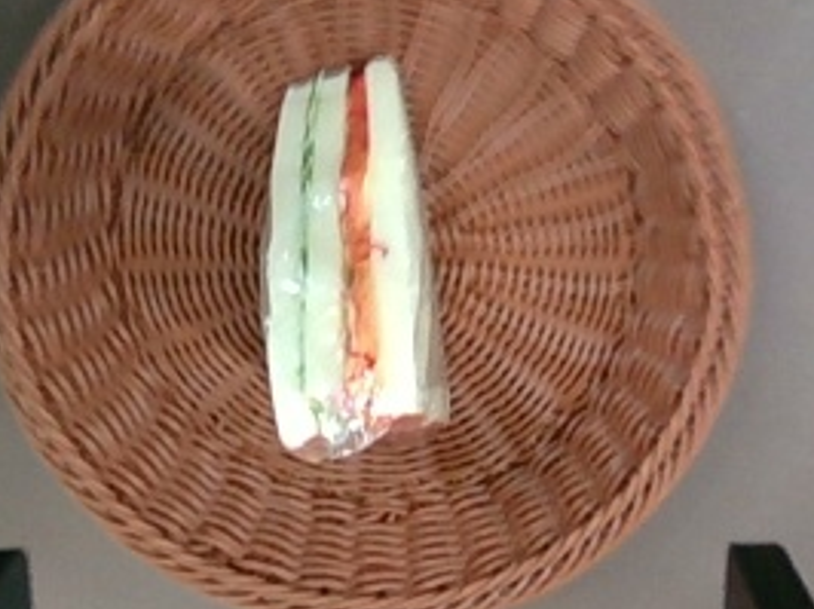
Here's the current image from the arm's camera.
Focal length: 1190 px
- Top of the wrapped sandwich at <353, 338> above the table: 0.131 m.
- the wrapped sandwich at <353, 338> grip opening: 0.057 m.
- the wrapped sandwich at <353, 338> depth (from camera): 0.398 m.
